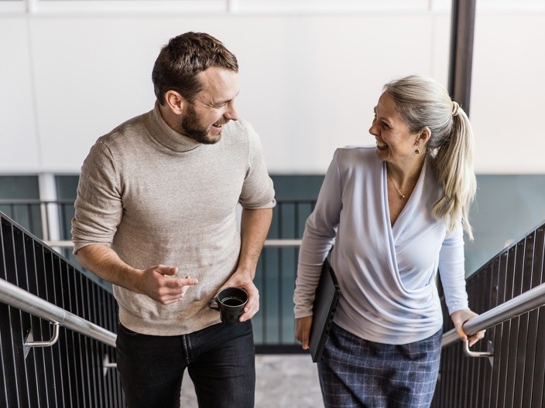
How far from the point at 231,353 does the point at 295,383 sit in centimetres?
200

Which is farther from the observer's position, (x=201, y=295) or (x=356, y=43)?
(x=356, y=43)

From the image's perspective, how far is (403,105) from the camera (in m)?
1.68

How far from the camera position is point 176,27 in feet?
13.1

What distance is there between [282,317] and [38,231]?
206cm

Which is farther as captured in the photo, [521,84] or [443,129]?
[521,84]

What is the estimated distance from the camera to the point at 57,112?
4145 millimetres

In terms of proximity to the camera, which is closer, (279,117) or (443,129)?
(443,129)

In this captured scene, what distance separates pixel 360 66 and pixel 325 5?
0.44m

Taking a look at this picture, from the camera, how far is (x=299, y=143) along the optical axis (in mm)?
4177

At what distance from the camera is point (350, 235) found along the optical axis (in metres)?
1.81

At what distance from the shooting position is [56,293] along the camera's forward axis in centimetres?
214

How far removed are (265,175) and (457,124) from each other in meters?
0.61

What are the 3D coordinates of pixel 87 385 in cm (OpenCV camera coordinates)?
(-74, 72, 249)

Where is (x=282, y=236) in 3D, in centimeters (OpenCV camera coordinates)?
(8, 26, 490)

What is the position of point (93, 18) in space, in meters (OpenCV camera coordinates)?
(-1.13, -1.18, 3.97)

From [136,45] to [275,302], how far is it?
2395mm

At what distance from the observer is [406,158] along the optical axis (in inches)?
69.7

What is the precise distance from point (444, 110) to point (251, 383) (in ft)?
3.45

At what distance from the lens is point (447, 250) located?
6.42 feet

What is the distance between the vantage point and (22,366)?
6.08ft
